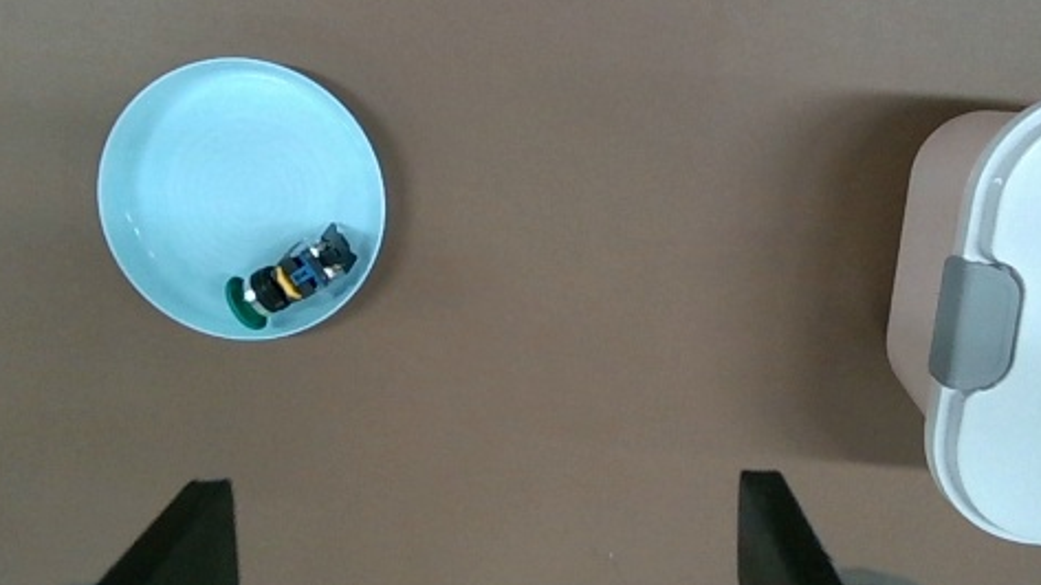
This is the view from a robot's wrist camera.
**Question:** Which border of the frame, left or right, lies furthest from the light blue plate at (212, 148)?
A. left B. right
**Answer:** B.

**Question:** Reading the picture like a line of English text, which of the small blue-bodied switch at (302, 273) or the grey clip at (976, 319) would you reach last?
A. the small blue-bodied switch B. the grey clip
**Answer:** B.

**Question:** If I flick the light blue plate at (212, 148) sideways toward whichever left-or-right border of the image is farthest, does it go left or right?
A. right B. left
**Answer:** A.

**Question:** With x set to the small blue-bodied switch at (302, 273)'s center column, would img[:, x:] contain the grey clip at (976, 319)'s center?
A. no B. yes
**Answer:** B.

